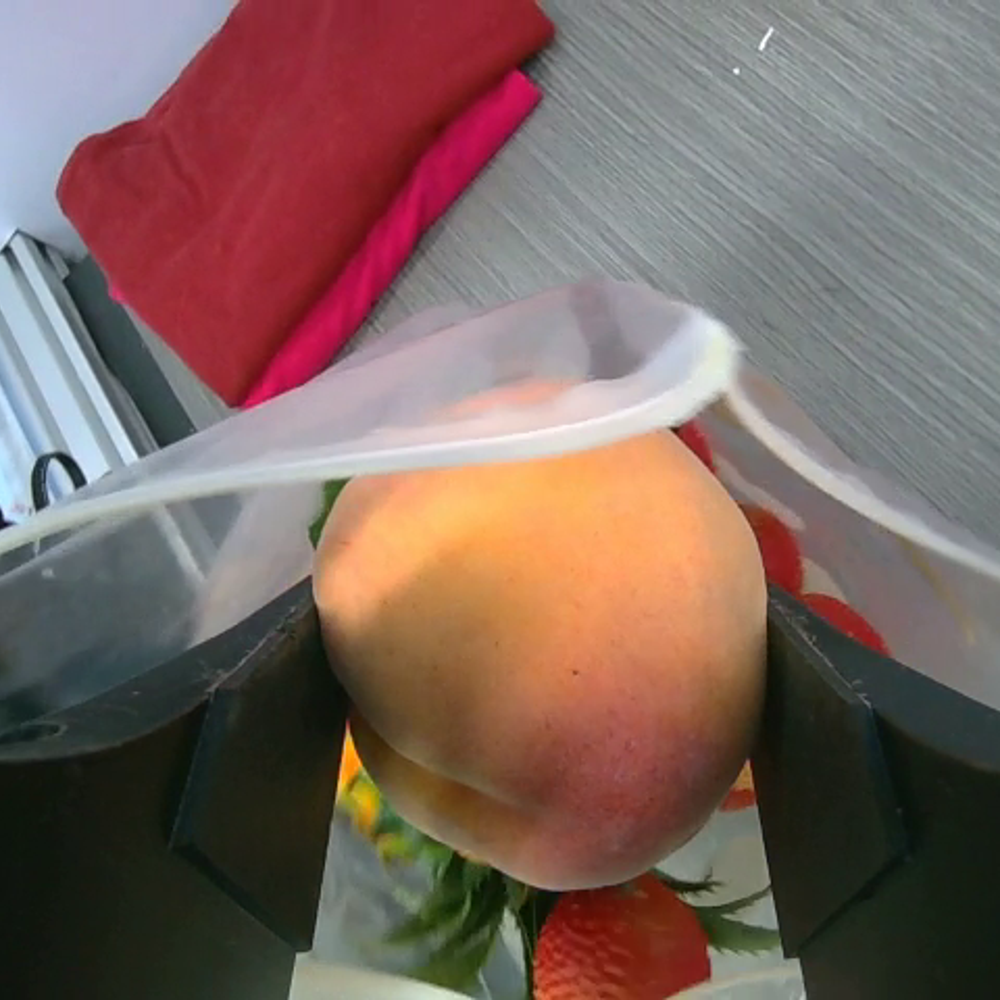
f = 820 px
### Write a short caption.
A gripper holds a peach at the opening of a clear plastic bag.

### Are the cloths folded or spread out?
Folded

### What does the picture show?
Black gripper jaws hold an orange and pink peach by a translucent bag with printed fruit, with red and pink cloths lying on a grey wood-grain surface behind it.

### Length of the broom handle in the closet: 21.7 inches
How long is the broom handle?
21.7 inches

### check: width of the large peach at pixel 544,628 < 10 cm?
Yes.

